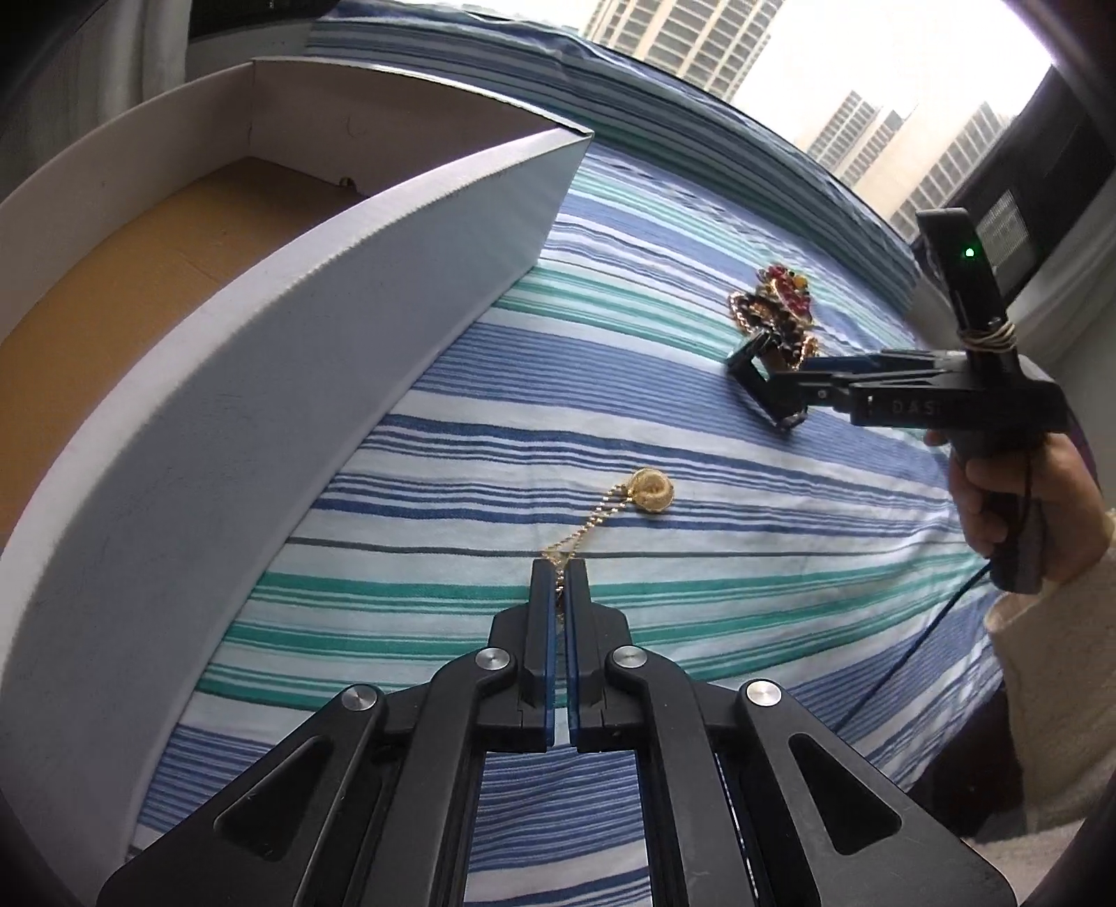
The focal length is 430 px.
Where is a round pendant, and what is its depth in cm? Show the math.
Location: (653, 492)
Endpoints: (634, 473), (667, 507)
Apparent size = sqrt((667 - 634)^2 + (507 - 473)^2) = 47 px
Physical size ≈ 2.3 cm
Distance from the camera = focal length * physical size / apparent size = 430 * 2.3 / 47 = 21.0 cm
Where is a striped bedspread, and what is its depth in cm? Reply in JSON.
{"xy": [800, 555], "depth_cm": 22.3}
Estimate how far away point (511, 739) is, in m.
0.07
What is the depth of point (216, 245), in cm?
18.2
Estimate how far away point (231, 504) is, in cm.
9.2
